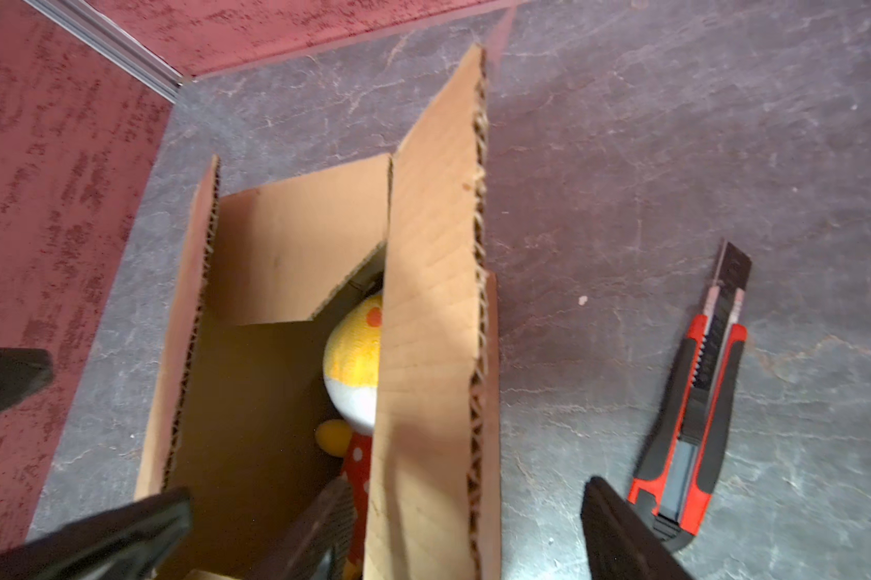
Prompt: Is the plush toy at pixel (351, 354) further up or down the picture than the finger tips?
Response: In the picture, the plush toy at pixel (351, 354) appears further up.

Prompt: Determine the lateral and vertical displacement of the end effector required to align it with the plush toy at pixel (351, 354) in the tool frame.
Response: The gripper should go 6.7 cm left and 4.0 cm down.

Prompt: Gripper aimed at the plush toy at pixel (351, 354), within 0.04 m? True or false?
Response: false

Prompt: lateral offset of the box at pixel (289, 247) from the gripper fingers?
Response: Roughly 7.6 cm left.

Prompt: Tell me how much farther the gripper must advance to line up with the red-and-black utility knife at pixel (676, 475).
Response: That'd be 8.1 cm.

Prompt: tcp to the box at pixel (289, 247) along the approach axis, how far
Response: Around 9.3 cm to go.

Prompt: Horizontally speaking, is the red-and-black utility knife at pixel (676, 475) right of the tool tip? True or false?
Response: true

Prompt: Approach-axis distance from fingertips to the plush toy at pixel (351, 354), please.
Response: Approx. 12.3 cm.

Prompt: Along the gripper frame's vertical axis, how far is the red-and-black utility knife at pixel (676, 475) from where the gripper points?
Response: Go 9.5 cm down.

